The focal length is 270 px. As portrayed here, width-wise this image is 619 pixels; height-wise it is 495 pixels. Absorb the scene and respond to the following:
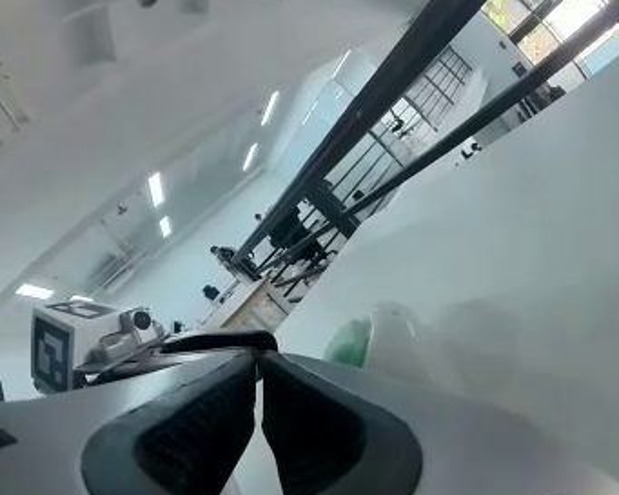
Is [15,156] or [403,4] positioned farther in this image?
[403,4]

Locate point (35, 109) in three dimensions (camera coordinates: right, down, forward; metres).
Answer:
(-2.948, -1.503, 1.854)

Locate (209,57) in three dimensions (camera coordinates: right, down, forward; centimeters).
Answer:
(-129.4, -263.0, 307.2)

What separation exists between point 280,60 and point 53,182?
11.623 ft

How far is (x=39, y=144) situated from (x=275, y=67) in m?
3.324

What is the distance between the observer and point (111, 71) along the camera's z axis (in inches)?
94.04

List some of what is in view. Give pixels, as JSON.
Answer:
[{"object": "soap", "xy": [347, 339]}]

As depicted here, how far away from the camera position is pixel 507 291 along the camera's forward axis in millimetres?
237

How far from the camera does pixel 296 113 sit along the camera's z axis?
650.3 centimetres

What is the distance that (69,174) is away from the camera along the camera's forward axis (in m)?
2.137

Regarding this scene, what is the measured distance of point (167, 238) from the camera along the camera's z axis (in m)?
6.595

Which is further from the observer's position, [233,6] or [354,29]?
[354,29]

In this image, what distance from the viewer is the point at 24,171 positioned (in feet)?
6.058

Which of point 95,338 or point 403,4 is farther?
point 403,4

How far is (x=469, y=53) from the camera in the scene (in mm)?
5723

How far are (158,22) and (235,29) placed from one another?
1178 millimetres

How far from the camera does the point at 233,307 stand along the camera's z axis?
6.580 feet

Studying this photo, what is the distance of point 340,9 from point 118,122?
16.072 ft
